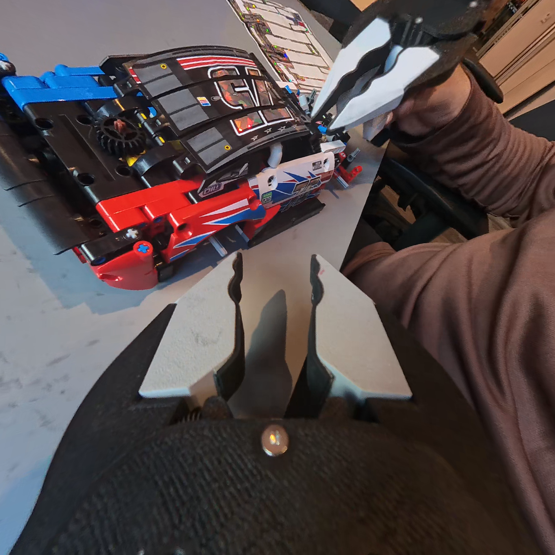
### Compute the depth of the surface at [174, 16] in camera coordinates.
Approximately 25cm

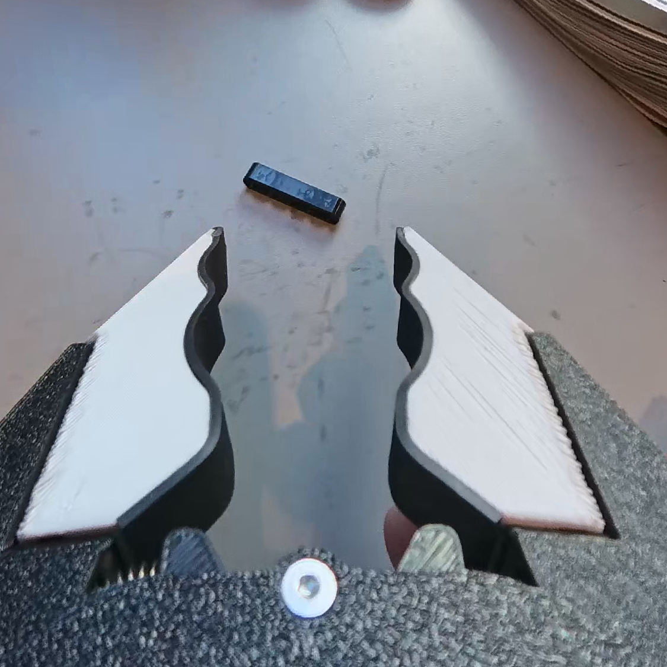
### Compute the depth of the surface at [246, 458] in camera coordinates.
Approximately 15cm

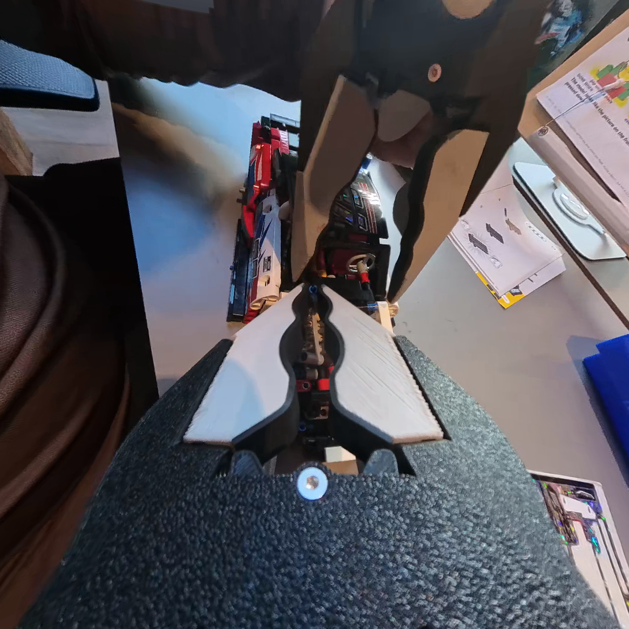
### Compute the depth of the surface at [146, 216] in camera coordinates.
Approximately 22cm

